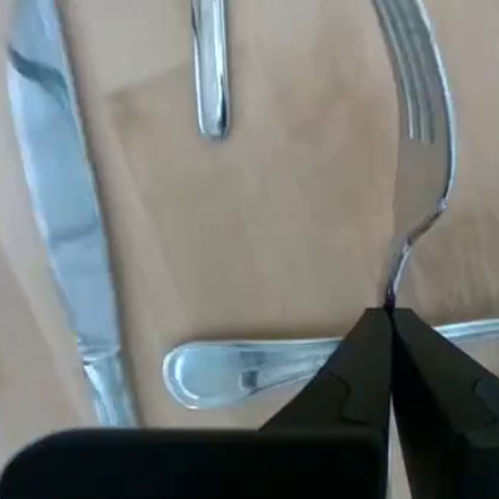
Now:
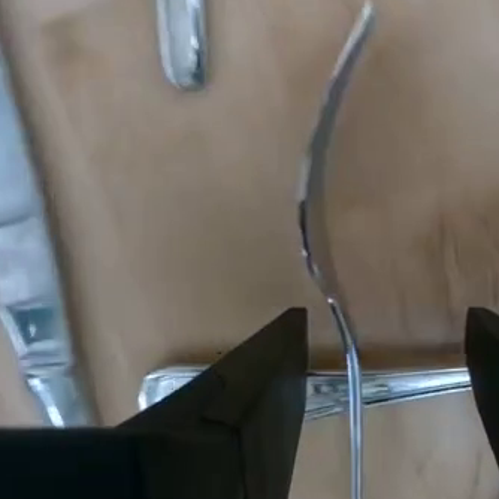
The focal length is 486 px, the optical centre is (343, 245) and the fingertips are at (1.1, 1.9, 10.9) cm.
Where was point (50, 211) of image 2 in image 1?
[109, 234]
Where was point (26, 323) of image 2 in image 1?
[83, 317]
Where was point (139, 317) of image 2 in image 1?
[171, 309]
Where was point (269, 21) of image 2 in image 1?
[275, 88]
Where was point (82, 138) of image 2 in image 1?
[137, 182]
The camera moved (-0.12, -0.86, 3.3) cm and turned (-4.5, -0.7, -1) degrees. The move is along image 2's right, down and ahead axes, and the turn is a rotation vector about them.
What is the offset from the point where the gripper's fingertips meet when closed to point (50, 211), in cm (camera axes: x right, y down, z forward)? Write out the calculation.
Match in image 1: (109, 234)
Lens distortion: small
Without the rotation = (109, 234) rotated by (4.5, 0.7, 1) degrees = (116, 192)
Shift in x = 116 − 50 = 66 px
Pixels from centre = 116 − 343 = -227 px
Depth = (focal length × move right − pixels from centre × move ahead) / shift = (486 × (-0.12) − (-227) × 3.3) / 66 = (-58.32 − (-749.1)) / 66 = 690.78 / 66 = 10.5 cm
Right of the camera = (x − centre x) × depth / focal length = (50 − 343) × 10.5 / 486 = -6.3 cm
Down from the camera = (y − centre y) × depth / focal length = (211 − 245) × 10.5 / 486 = -0.7 cm
Offset = (right, down, depth) − fingertips = (-6.3, -0.7, 10.5) − (1.1, 1.9, 10.9) = (-7.4, -2.6, -0.4) cm
Is that point where the fingertips would close? no
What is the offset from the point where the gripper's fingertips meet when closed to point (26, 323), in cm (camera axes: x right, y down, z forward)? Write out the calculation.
Match in image 1: (83, 317)
Lens distortion: small
Without the rotation = (83, 317) rotated by (4.5, 0.7, 1) degrees = (92, 274)
Shift in x = 92 − 26 = 66 px
Pixels from centre = 92 − 343 = -251 px
Depth = (focal length × move right − pixels from centre × move ahead) / shift = (486 × (-0.12) − (-251) × 3.3) / 66 = (-58.32 − (-828.3)) / 66 = 769.98 / 66 = 11.7 cm
Right of the camera = (x − centre x) × depth / focal length = (26 − 343) × 11.7 / 486 = -7.6 cm
Down from the camera = (y − centre y) × depth / focal length = (323 − 245) × 11.7 / 486 = 1.9 cm
Offset = (right, down, depth) − fingertips = (-7.6, 1.9, 11.7) − (1.1, 1.9, 10.9) = (-8.7, 0.0, 0.8) cm
Is that point where the fingertips would close? no
